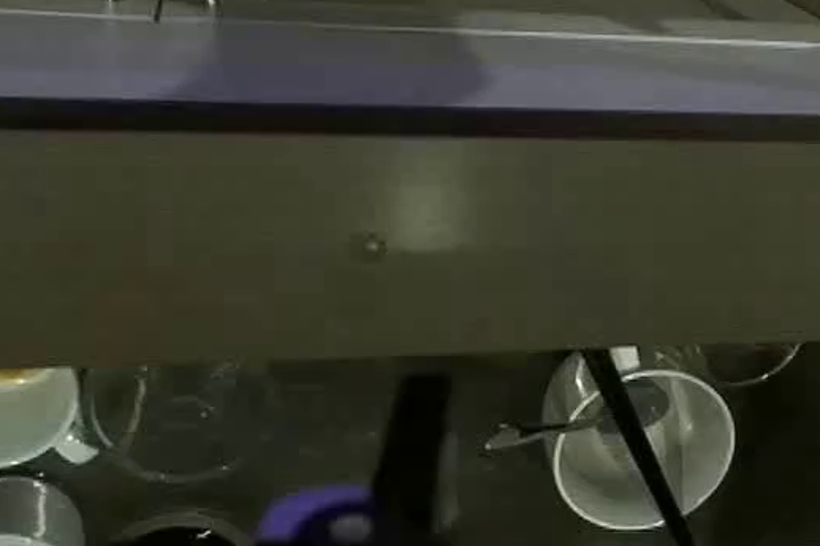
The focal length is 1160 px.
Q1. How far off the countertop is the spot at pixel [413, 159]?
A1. It's 0.0 inches up.

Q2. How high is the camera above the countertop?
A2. It's 16.9 inches up.

